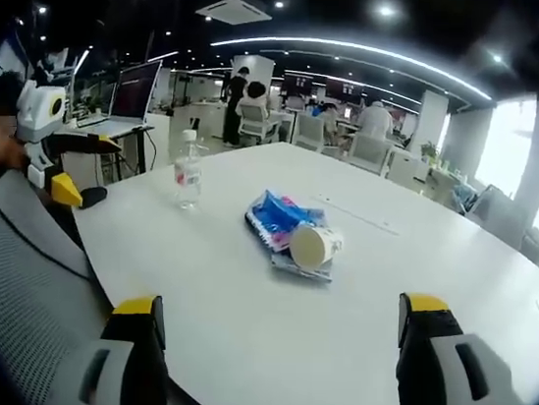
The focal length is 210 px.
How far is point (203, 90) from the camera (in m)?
4.84
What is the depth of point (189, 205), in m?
0.46
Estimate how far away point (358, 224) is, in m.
0.54
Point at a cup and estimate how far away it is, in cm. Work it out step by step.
Pixel: (313, 245)
Opposite edges: (312, 269), (319, 227)
Size in the image = sqrt((319 - 312)**2 + (269 - 227)**2) = 43 px
True size ~ 6.8 cm
Depth = focal length * true size / size in the image = 210 * 6.8 / 43 = 33.2 cm
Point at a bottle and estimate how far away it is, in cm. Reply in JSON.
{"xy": [188, 168], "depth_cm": 40.0}
